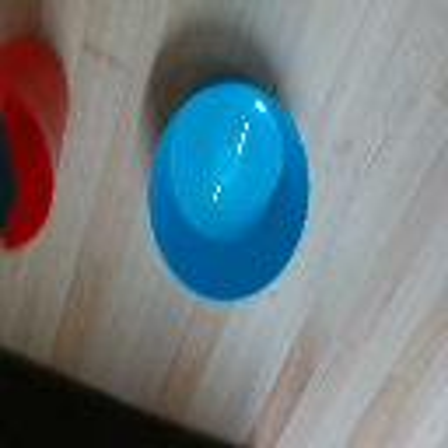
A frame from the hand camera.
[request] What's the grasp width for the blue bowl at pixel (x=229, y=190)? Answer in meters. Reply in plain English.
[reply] The span of the blue bowl at pixel (x=229, y=190) from edge to edge is 0.116 meters.
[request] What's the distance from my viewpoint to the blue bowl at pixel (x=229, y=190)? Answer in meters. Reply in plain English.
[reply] From the viewpoint of this photo, the blue bowl at pixel (x=229, y=190) is 0.349 meters away.
